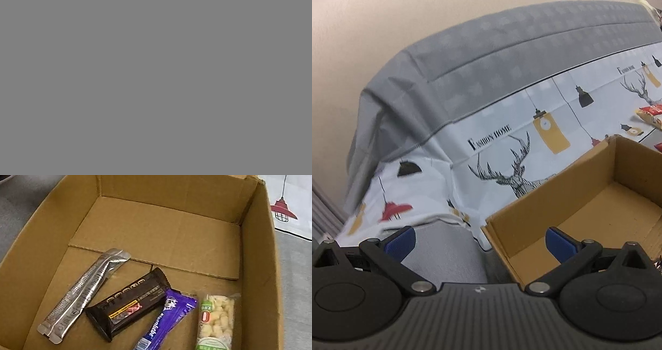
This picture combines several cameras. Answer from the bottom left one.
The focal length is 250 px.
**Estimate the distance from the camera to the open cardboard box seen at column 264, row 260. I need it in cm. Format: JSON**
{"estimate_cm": 28.5}

